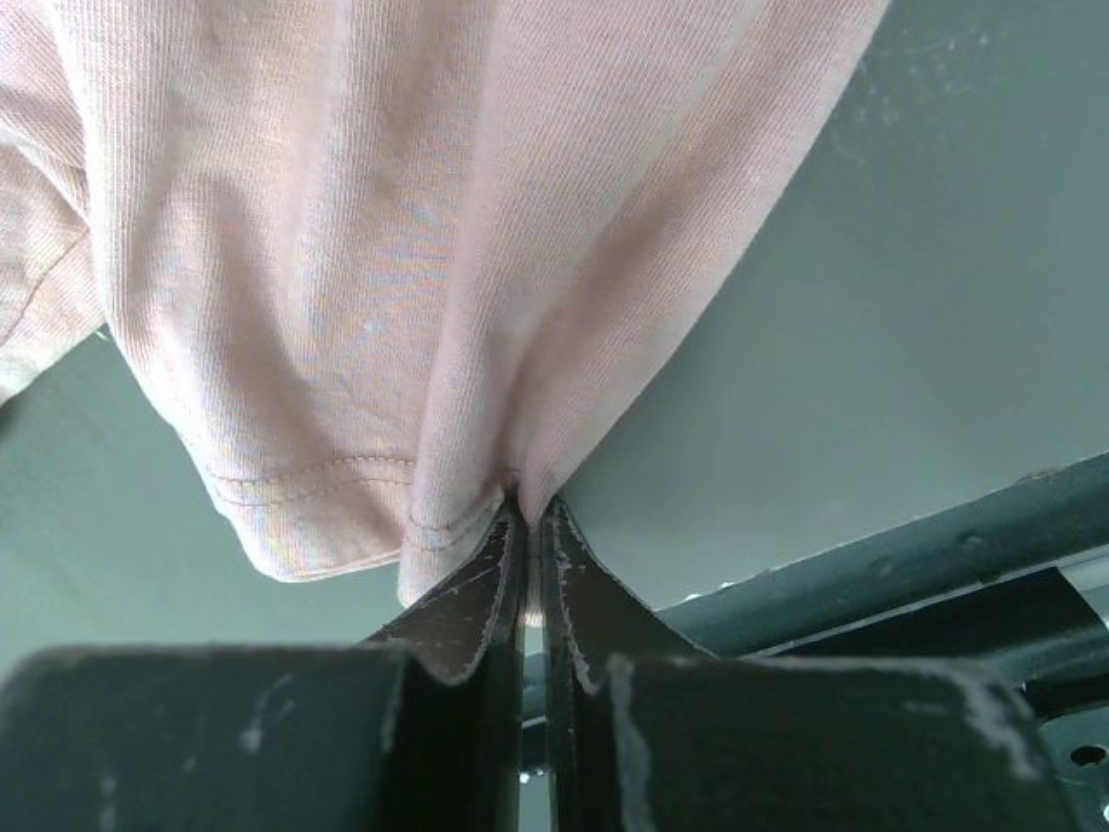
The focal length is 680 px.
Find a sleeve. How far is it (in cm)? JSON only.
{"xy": [47, 290], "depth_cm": 13.4}
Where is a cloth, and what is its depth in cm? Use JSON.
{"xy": [390, 243], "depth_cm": 12.1}
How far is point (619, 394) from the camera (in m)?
0.13
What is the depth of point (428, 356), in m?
0.13
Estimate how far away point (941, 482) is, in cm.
13.0
